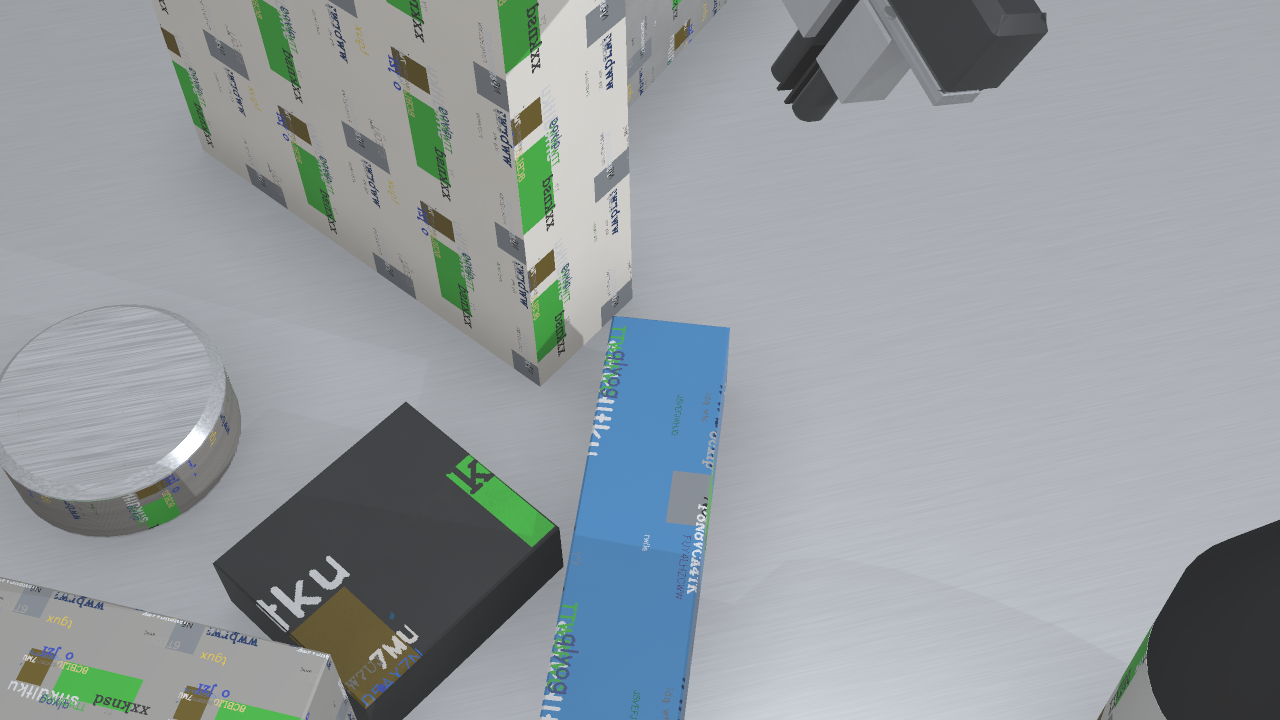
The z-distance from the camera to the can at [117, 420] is 0.558 m.
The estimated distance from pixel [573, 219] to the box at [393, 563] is 0.134 m.
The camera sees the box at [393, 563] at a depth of 0.530 m.
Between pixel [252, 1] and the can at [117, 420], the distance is 0.155 m.
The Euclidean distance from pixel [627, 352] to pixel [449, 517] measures 0.088 m.
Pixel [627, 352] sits 0.569 m from the camera.
